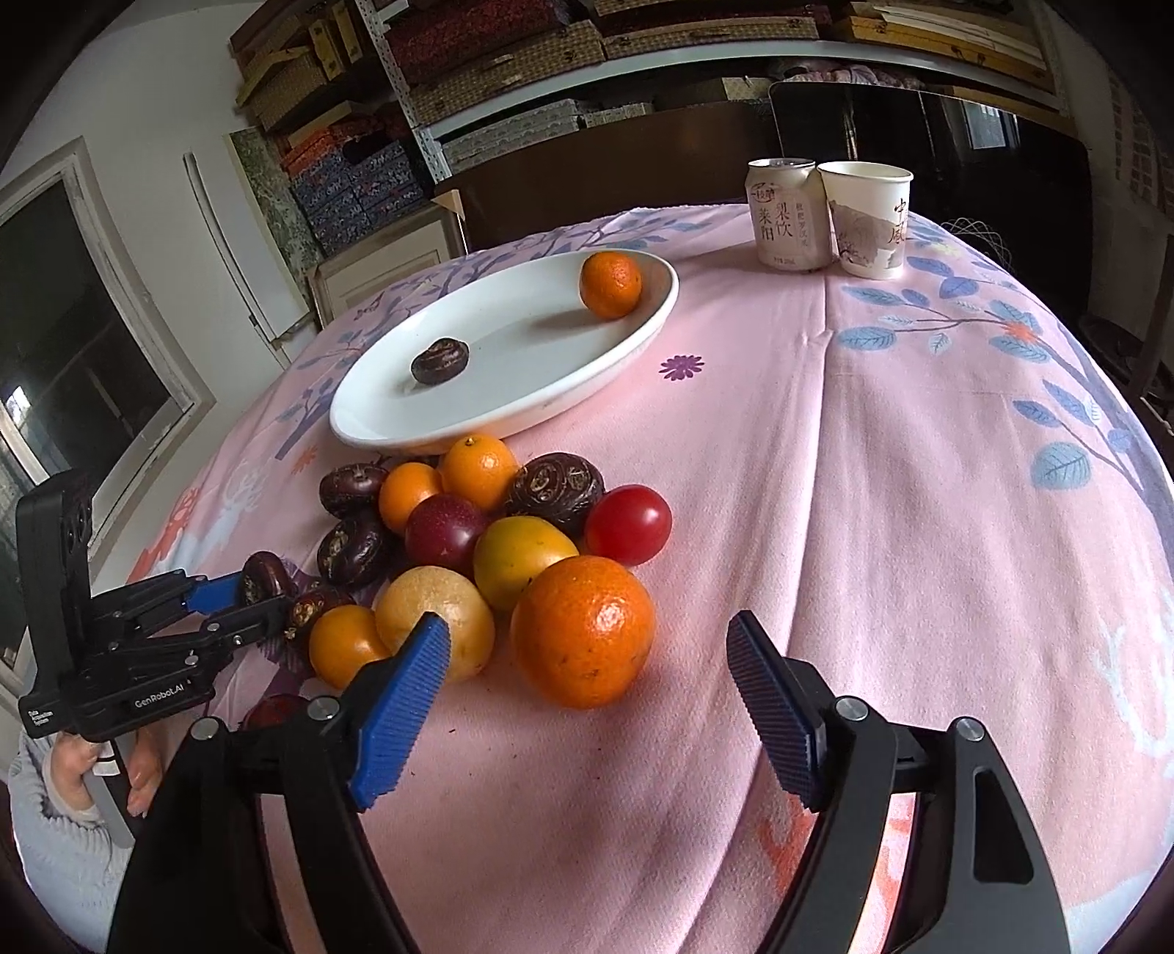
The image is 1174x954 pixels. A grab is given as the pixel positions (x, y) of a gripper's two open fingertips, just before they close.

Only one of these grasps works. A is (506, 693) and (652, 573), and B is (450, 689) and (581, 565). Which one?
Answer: A

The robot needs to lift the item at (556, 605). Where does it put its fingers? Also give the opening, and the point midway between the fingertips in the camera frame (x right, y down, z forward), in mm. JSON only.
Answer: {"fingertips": [[518, 701], [665, 590]], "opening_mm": 59, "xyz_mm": [1, 46, 137]}

